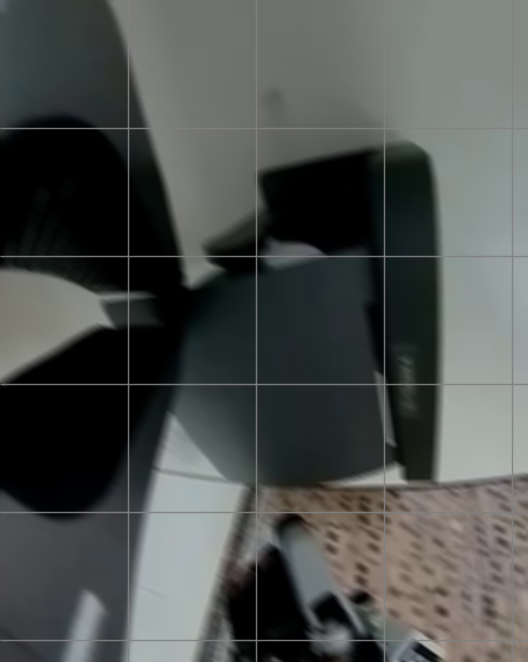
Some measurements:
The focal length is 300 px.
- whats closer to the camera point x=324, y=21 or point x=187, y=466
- Point x=324, y=21, it seems.
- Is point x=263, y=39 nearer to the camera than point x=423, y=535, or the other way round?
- Point x=263, y=39 sits closer.
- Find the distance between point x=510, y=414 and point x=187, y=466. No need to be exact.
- It comes to 43 centimetres.
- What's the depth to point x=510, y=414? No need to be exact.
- I'd estimate 23 centimetres.
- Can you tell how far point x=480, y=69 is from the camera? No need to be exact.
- Around 10 centimetres.
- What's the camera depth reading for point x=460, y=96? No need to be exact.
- The depth is 11 centimetres.
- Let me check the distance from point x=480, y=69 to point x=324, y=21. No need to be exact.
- Around 9 centimetres, point to point.
